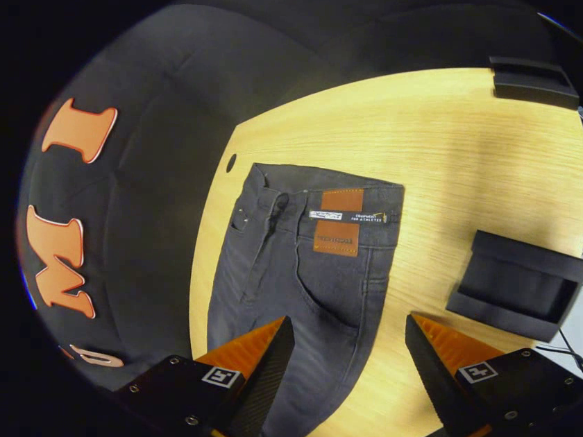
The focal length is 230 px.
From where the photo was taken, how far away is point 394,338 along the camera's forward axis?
12.5 cm

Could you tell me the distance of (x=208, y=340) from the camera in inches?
17.53

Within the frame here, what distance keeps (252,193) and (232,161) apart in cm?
24.2

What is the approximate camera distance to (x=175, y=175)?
0.586 meters

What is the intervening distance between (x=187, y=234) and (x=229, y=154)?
30.1 centimetres

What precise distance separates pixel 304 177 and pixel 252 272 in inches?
6.13

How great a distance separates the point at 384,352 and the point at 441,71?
11.87 inches

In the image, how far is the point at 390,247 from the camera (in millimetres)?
147

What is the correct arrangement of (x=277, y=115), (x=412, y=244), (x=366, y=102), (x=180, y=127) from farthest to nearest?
1. (x=180, y=127)
2. (x=277, y=115)
3. (x=366, y=102)
4. (x=412, y=244)

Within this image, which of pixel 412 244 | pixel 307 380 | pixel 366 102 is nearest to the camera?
pixel 412 244

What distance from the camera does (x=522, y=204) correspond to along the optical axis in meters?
0.077

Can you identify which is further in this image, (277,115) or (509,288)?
(277,115)

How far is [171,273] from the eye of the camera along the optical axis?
0.631 meters

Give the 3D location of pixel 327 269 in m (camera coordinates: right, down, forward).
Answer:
(0.030, 0.050, 0.186)

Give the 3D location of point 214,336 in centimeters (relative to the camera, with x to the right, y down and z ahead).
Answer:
(-18.6, 28.1, 40.4)

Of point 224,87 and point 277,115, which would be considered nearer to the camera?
point 277,115

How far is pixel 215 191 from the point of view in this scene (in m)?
0.596

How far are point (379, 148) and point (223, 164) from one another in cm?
52.4

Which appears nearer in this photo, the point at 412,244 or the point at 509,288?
the point at 509,288

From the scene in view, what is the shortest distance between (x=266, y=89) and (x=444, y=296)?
748 mm

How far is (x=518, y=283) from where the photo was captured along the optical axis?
67 mm

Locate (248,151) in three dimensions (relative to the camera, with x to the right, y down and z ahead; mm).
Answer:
(-102, -166, 469)

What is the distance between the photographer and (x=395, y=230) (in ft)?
0.485
